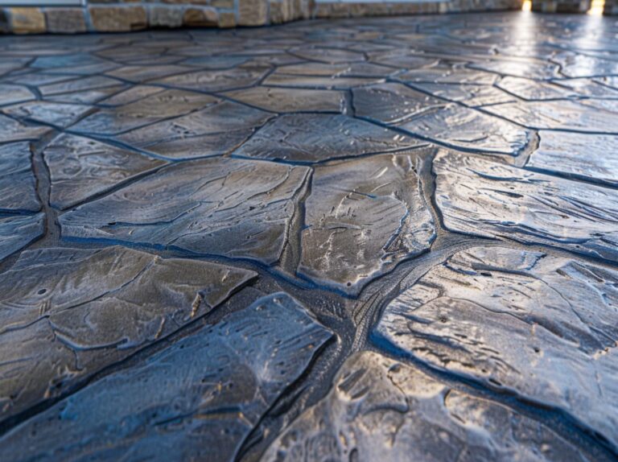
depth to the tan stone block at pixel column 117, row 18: 2.81 meters
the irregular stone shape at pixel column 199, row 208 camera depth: 1.06 meters
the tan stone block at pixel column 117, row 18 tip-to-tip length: 0.28 meters
